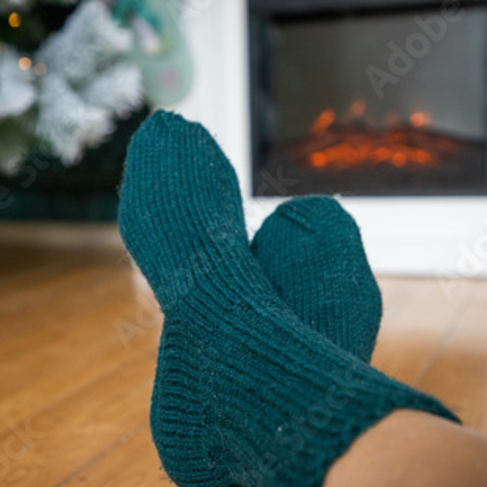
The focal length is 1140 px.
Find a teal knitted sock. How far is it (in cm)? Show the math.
Position in the image: (321, 271)
Endpoints: (282, 204), (371, 357)
Apparent span = √((371 − 282)² + (357 − 204)²) = 177 px
Actual span ≈ 13.0 cm
Distance = focal length × actual span ÷ apparent span = 1140 × 13.0 ÷ 177 = 83.7 cm
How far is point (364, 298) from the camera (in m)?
0.825
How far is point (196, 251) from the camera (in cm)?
78.7
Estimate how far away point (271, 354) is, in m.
0.676
